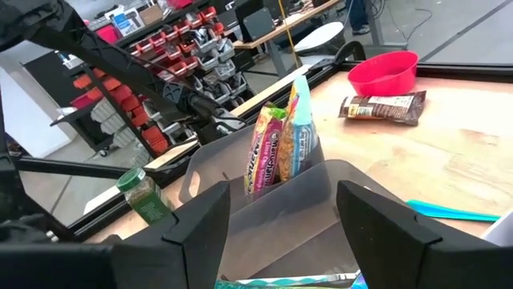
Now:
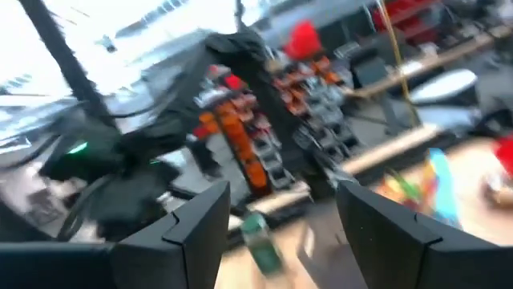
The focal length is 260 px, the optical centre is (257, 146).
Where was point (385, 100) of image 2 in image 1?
[274, 52]
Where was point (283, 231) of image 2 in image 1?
[175, 183]
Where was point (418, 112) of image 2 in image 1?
[302, 61]
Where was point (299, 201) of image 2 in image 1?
[188, 150]
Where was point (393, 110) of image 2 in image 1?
[282, 61]
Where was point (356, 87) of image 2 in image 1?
[245, 39]
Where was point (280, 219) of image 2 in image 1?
[171, 171]
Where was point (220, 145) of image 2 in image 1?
[109, 114]
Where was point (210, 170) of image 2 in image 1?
[103, 144]
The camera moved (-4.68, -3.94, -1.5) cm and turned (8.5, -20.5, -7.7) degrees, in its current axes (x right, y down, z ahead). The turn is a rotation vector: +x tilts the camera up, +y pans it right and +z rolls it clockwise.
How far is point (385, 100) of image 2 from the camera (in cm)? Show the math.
In image 1: (274, 52)
Lens distortion: small
Corrected for the turn = (274, 52) rotated by (-8.5, 20.5, 7.7) degrees = (382, 97)
Shift in x = 382 - 385 = -3 px, too small to triangulate
Depth ≈ 247.5 cm
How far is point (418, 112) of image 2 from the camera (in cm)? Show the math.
In image 1: (302, 61)
Lens distortion: small
Corrected for the turn = (302, 61) rotated by (-8.5, 20.5, 7.7) degrees = (415, 107)
Shift in y = 107 - 112 = -5 px, too small to triangulate
Depth ≈ 194.1 cm
